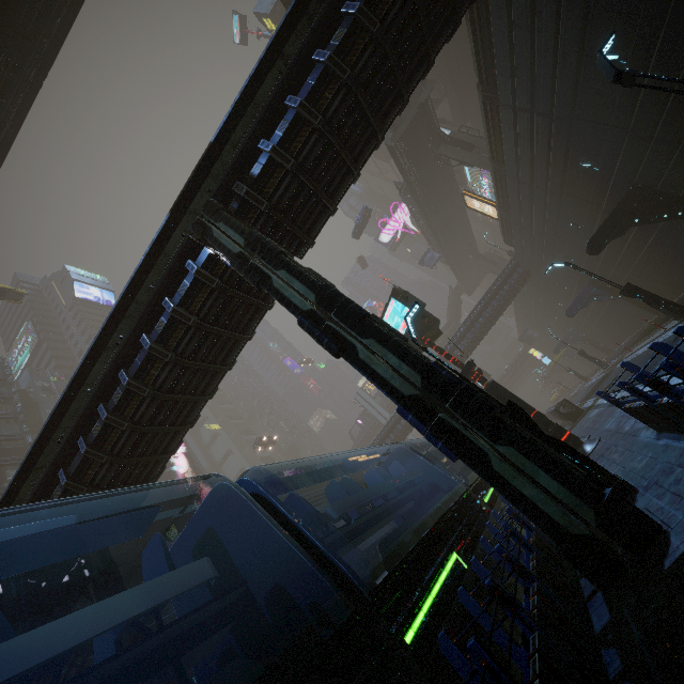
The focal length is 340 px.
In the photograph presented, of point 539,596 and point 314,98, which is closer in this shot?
point 539,596

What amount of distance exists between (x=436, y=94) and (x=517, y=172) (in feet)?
81.2

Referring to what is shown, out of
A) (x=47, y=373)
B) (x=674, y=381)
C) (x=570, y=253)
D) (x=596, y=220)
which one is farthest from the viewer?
(x=47, y=373)

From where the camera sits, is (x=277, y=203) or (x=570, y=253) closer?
(x=277, y=203)

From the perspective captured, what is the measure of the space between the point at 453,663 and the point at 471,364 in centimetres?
1142

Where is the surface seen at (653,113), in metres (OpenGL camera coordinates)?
(11.73, 8.59, -12.88)

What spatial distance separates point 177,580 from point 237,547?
1651 millimetres

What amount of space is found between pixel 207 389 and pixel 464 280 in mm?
56155

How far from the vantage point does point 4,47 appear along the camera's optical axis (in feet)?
54.7

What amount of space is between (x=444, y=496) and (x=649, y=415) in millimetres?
5474

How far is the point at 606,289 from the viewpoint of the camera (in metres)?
26.1

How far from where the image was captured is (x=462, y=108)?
37.0 m

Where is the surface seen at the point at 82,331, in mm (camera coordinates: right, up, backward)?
(-51531, 2019, -68000)

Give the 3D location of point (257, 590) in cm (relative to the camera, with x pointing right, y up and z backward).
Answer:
(-116, -339, -466)

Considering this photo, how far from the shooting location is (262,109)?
373 inches

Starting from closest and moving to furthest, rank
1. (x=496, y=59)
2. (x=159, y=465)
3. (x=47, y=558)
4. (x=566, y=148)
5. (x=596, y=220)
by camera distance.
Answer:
(x=47, y=558), (x=159, y=465), (x=496, y=59), (x=566, y=148), (x=596, y=220)

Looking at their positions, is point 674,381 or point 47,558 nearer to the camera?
point 47,558

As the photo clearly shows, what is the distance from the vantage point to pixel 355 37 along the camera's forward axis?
8.97 meters

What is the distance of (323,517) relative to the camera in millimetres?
6188

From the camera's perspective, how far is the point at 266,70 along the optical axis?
934cm

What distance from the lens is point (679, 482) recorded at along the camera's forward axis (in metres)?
4.99

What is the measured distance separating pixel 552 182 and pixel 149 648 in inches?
991

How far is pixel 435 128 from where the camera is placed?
30.1 meters
